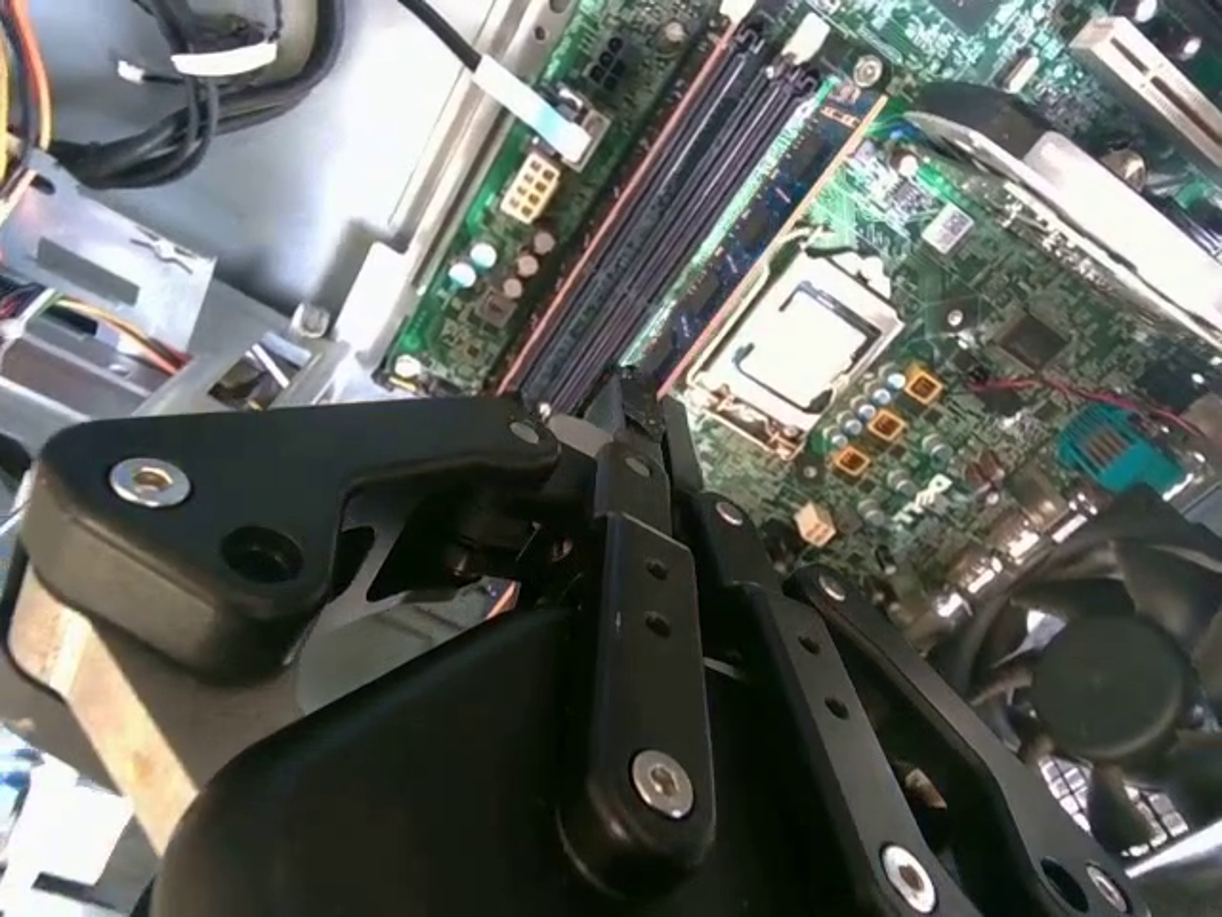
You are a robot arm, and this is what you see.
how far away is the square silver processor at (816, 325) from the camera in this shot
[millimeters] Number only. 254
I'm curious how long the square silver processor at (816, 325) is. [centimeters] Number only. 6.6
